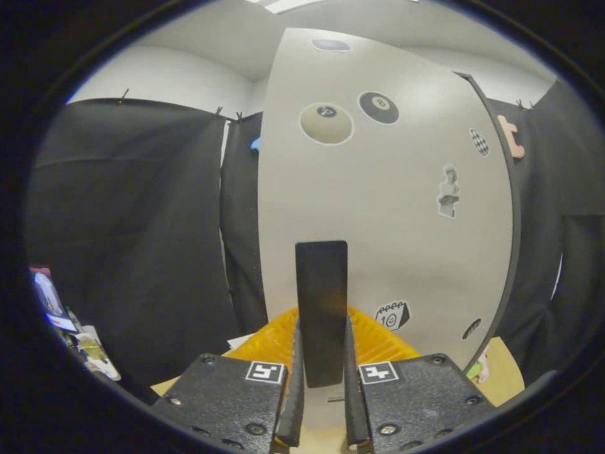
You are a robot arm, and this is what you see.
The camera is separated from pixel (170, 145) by 81.3 centimetres.
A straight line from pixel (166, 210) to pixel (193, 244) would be 25.3 centimetres long.
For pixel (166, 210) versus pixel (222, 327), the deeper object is pixel (222, 327).
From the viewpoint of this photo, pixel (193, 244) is 96.0 centimetres away.
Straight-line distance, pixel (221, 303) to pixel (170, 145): 105.0 centimetres.
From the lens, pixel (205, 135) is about 96.9 centimetres away.
